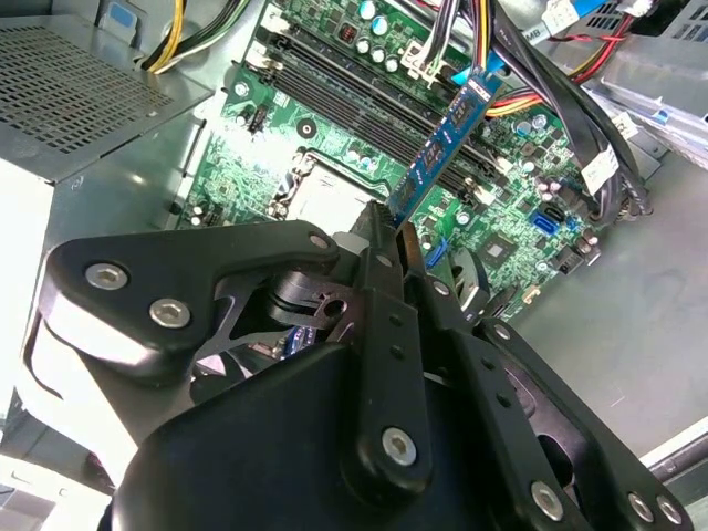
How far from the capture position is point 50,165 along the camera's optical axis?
0.142 m

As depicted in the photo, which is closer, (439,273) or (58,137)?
(58,137)

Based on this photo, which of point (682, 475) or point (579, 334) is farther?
point (579, 334)

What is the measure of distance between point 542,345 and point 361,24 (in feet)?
0.738

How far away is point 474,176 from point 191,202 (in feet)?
0.604

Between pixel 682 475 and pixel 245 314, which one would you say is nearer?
pixel 245 314

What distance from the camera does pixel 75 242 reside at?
3.01 inches

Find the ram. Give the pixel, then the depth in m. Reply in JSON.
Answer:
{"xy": [448, 139], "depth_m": 0.152}

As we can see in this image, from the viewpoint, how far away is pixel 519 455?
0.242ft

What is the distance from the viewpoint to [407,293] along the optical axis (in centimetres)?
13.2

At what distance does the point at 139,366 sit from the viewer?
2.72 inches

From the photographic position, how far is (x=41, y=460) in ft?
0.654

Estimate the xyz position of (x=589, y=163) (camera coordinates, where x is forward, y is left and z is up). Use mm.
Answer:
(190, -103, 43)

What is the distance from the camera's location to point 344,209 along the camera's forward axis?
284mm

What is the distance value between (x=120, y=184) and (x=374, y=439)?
0.573ft

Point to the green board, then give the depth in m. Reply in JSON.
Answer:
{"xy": [256, 166], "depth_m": 0.279}

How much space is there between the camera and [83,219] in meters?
0.172

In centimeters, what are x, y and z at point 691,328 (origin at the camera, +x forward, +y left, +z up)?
(20.4, -16.0, -3.1)

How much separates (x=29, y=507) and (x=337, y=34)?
0.375 metres
